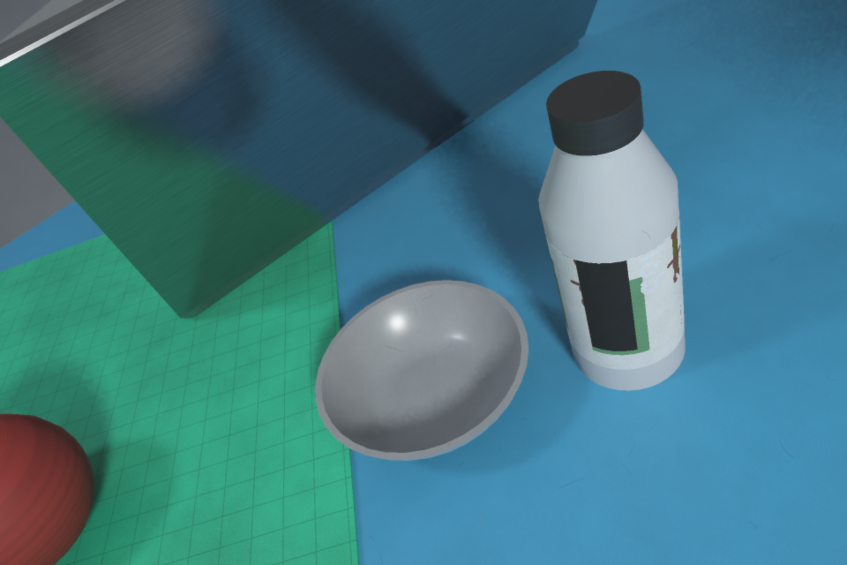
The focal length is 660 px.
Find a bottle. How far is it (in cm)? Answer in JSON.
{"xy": [613, 233], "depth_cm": 22.4}
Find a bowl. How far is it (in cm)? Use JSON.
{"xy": [422, 370], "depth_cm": 32.1}
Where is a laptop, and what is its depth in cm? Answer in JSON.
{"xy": [257, 114], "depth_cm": 30.3}
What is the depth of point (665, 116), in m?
0.413
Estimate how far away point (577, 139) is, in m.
0.211
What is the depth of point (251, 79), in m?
0.283
